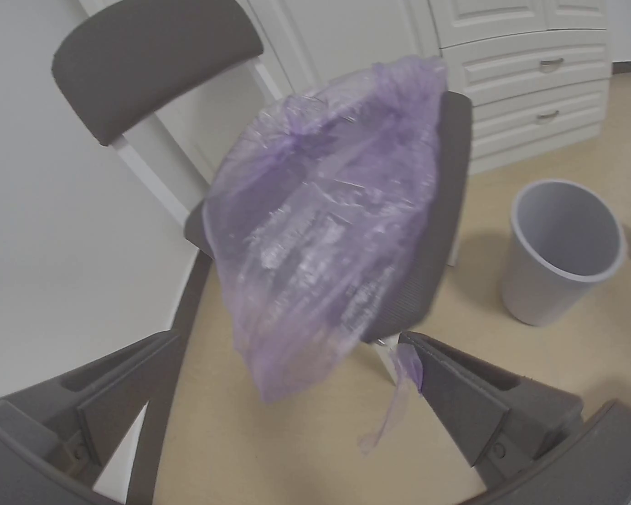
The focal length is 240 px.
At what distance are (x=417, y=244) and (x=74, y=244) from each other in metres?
0.759

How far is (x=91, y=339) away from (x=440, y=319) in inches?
34.51

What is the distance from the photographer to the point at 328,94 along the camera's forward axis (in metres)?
0.307

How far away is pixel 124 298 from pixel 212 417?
0.427m

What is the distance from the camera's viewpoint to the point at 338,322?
13.0 cm

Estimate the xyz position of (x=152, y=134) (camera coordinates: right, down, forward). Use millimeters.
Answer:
(-539, -383, 607)

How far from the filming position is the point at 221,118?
56.0 cm

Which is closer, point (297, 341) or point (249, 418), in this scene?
point (297, 341)

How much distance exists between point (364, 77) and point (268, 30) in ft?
1.084

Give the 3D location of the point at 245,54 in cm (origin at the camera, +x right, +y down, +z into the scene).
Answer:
(-13.0, -38.8, 35.2)

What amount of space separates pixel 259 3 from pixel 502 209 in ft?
2.828

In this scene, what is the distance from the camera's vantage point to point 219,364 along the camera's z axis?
0.664 metres

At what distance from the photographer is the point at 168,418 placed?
22.71 inches

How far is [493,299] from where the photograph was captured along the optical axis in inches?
19.66

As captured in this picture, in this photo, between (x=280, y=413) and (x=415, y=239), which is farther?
(x=280, y=413)

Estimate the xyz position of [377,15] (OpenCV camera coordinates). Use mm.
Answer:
(164, -531, 374)

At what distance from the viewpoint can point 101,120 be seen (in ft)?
0.707

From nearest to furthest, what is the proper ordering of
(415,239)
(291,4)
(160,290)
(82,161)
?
(415,239)
(291,4)
(82,161)
(160,290)

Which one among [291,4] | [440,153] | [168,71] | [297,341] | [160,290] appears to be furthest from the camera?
[160,290]

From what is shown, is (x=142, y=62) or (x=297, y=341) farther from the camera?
(x=142, y=62)

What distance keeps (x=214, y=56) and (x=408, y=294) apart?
0.467 metres

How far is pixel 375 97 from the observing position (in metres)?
0.268

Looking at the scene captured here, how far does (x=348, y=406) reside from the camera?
0.489m
